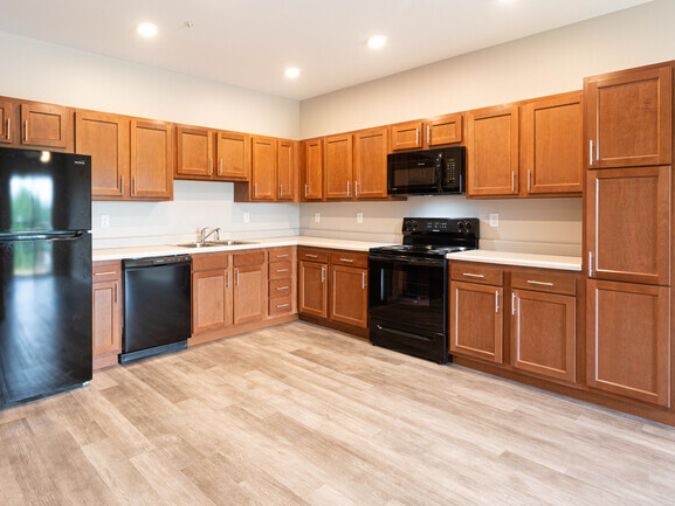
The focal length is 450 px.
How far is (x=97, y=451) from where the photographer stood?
2.29 metres

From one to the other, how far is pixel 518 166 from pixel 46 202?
3334 millimetres

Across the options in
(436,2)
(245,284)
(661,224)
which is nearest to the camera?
(661,224)

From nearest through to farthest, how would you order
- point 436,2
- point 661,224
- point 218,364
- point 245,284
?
point 661,224
point 436,2
point 218,364
point 245,284

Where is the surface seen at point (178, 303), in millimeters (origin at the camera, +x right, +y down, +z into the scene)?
(-1387, 438, 3884)

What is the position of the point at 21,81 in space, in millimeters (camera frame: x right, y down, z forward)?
(-2553, -1389, 3586)

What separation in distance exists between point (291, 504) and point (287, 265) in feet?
10.2

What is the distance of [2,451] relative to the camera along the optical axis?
2.28 meters

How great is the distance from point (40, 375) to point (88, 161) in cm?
146

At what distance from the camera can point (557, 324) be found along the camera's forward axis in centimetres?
300

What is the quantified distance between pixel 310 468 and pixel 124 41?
3576 millimetres

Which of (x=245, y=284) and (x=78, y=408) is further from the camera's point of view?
(x=245, y=284)

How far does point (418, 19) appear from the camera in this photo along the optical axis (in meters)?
3.33

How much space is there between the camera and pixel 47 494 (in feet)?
6.35

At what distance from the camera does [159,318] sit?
377cm

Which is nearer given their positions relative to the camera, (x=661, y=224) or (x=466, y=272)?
(x=661, y=224)

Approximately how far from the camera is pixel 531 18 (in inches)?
130

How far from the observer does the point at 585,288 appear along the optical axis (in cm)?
285

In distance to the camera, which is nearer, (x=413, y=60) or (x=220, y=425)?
(x=220, y=425)

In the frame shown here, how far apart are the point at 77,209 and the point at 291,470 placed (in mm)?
2229

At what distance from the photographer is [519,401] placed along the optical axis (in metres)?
2.95

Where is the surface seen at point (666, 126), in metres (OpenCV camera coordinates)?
(1.83, -0.70, 2.51)

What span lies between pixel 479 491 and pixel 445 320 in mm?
1705
